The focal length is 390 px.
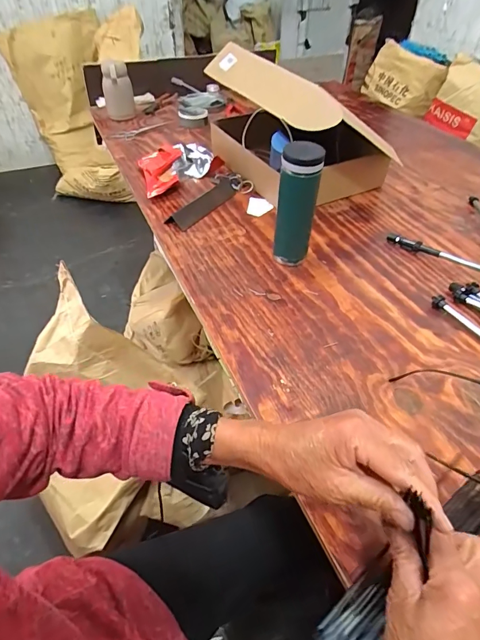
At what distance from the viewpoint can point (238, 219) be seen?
80.2 cm

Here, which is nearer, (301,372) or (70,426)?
(70,426)

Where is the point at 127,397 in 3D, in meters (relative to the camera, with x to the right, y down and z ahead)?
(-0.102, 0.070, 0.357)

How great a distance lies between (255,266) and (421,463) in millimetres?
445

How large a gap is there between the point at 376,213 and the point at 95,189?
7.248ft

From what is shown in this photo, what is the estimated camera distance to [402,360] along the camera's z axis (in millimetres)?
538

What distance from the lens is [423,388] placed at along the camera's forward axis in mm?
502

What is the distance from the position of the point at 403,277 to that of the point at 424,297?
0.058m

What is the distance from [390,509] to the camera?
0.292 meters

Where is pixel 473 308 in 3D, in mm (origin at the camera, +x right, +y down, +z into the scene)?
(358, -17, 604)

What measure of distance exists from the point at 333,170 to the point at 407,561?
2.336 feet

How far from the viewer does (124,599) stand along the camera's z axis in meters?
0.483

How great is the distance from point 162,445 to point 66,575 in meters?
0.284

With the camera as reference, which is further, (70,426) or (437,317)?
(437,317)

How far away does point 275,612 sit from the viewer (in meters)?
0.961

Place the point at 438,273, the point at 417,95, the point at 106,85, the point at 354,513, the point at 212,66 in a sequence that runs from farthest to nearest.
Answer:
the point at 417,95, the point at 106,85, the point at 212,66, the point at 438,273, the point at 354,513

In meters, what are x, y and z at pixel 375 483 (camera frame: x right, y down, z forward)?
(0.101, 0.122, 0.296)

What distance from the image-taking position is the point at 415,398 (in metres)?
0.491

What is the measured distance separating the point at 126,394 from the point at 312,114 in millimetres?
564

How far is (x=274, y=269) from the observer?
0.674m

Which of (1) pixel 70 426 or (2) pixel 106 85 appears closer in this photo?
(1) pixel 70 426

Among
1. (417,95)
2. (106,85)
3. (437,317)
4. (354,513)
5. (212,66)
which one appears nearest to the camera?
(354,513)

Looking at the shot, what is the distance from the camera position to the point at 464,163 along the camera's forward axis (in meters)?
1.055
